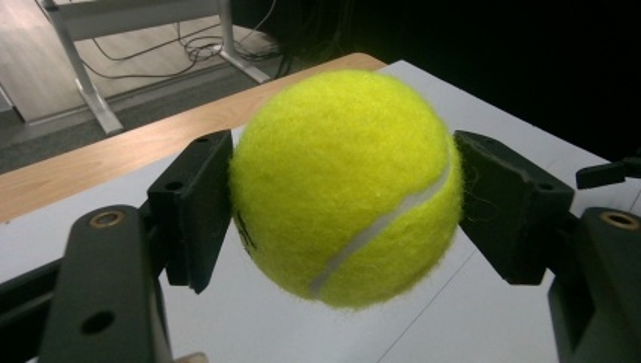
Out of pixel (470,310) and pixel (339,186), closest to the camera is pixel (339,186).
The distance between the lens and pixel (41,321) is 7 cm.
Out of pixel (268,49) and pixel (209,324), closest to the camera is pixel (209,324).
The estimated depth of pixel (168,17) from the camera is 157 cm.
